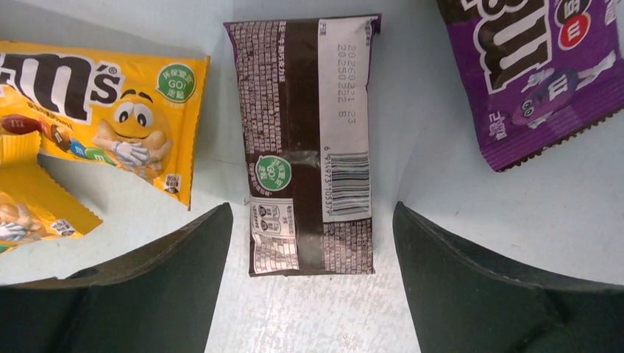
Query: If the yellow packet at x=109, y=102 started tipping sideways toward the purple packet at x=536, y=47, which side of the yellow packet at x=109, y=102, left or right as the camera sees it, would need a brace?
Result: right
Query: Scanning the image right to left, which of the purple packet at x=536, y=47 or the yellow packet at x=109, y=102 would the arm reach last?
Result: the yellow packet
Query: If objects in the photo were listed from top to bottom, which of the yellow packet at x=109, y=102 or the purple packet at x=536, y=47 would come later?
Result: the yellow packet
